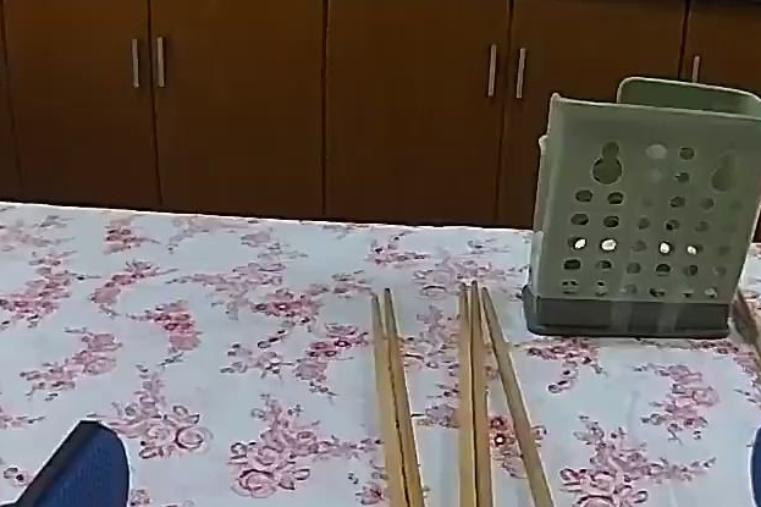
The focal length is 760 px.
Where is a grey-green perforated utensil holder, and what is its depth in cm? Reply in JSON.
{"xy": [650, 182], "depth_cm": 40.2}
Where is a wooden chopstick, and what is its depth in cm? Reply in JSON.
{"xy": [514, 397], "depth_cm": 37.7}
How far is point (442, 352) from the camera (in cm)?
41.6
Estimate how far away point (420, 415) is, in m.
0.361
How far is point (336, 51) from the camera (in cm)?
152.1
